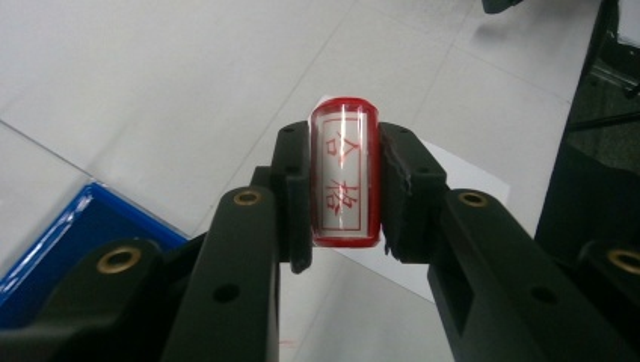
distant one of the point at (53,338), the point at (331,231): the point at (331,231)
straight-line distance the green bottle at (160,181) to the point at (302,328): not found
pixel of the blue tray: (82,233)
